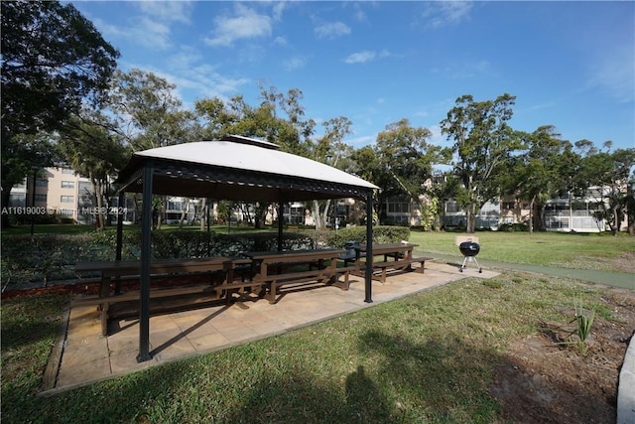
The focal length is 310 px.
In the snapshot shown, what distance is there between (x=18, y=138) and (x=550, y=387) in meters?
32.9

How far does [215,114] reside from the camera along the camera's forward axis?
2288 centimetres

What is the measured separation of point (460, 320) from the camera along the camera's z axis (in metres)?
4.78

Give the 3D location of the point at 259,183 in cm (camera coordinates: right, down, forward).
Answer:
(-81, -40, 427)

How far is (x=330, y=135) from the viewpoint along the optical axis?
27.8 m

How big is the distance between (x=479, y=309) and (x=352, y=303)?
221 centimetres

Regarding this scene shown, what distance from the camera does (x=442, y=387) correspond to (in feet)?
9.70

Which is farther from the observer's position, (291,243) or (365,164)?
(365,164)

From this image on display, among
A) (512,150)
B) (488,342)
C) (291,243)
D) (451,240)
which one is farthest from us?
(512,150)

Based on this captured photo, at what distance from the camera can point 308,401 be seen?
263 cm

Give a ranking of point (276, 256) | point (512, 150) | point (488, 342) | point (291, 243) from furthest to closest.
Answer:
point (512, 150) > point (291, 243) > point (276, 256) > point (488, 342)

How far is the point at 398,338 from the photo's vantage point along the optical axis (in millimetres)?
3996

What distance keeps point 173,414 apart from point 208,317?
2.16 metres

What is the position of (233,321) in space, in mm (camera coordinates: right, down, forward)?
(-1192, 1552, 4363)

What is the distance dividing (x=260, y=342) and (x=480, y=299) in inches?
176

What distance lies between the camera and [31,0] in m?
8.26

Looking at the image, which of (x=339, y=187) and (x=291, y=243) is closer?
(x=339, y=187)

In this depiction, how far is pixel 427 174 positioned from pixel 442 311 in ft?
114

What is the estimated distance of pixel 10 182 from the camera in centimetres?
2194

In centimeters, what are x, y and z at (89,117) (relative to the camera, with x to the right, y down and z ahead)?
(-1480, -613, 1994)

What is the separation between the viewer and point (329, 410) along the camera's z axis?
254cm

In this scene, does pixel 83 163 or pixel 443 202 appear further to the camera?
pixel 443 202

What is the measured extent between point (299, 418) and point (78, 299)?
3197mm
